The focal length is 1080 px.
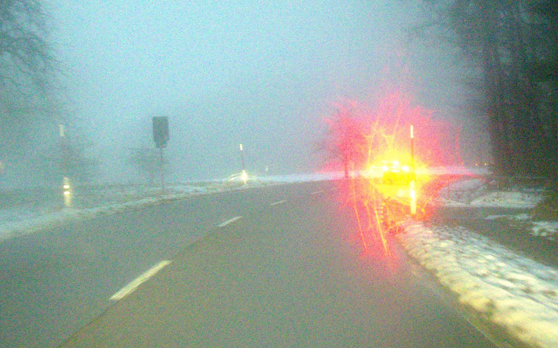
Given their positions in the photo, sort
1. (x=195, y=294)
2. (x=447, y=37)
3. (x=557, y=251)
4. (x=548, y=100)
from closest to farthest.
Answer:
(x=195, y=294) → (x=557, y=251) → (x=548, y=100) → (x=447, y=37)

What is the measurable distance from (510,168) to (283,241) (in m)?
21.1

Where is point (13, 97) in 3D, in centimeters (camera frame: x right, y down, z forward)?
(-984, -280, 3994)

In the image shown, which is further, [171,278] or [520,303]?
[171,278]

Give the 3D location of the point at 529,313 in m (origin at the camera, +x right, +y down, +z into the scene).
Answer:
(2.28, 1.27, 9.83)

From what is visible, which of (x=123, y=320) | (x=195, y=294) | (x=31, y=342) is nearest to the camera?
(x=31, y=342)

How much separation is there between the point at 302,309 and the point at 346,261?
5430 millimetres

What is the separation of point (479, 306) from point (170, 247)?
26.9 feet

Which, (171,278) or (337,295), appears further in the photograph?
(171,278)

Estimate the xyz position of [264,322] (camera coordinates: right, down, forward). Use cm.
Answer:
(-14, 138, 1004)

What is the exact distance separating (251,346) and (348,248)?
9486 millimetres

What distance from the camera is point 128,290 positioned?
1213cm

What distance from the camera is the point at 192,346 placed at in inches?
346

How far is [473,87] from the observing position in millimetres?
41142

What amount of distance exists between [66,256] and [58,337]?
7.80 meters

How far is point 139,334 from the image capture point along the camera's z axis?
924 centimetres

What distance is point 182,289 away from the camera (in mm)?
12493

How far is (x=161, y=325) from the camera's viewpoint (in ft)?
32.1

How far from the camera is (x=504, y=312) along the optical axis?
10264mm

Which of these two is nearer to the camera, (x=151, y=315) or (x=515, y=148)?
(x=151, y=315)

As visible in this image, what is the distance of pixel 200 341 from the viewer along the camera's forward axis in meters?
9.02

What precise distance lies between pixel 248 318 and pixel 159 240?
9711mm

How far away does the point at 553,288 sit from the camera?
1137 centimetres
